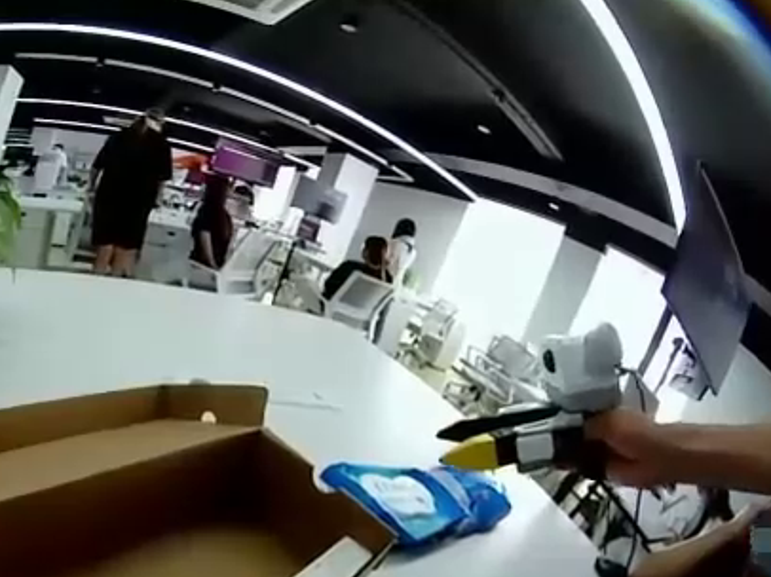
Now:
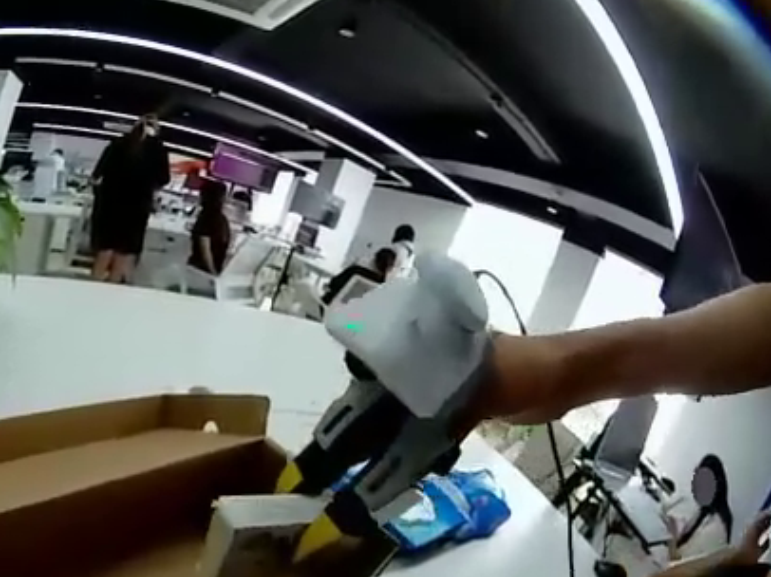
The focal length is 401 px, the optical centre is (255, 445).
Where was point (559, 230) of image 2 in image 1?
[561, 226]
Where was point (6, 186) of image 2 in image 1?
[7, 181]
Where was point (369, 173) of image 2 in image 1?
[371, 168]
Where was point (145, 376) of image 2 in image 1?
[144, 369]
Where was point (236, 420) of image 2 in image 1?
[234, 410]
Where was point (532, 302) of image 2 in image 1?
[533, 300]
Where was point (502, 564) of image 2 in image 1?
[503, 560]
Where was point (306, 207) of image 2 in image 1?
[308, 202]
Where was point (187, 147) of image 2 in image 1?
[188, 141]
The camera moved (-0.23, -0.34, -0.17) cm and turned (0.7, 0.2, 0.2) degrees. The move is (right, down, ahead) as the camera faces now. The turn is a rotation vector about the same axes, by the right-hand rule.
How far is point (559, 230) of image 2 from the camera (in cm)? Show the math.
In image 1: (561, 226)
Lens distortion: too large to triangulate
Depth by eye ≈ 346.1 cm
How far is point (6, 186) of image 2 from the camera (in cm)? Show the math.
In image 1: (7, 181)
Lens distortion: too large to triangulate
Depth by eye ≈ 40.0 cm
